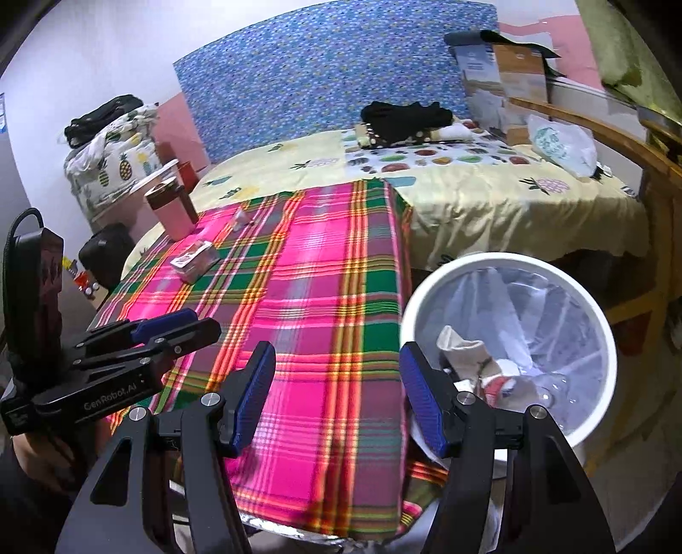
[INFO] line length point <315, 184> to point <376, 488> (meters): 0.782
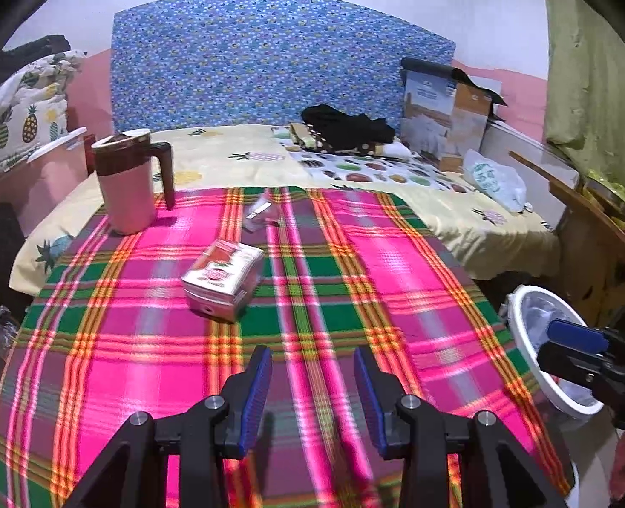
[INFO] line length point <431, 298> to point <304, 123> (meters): 1.127
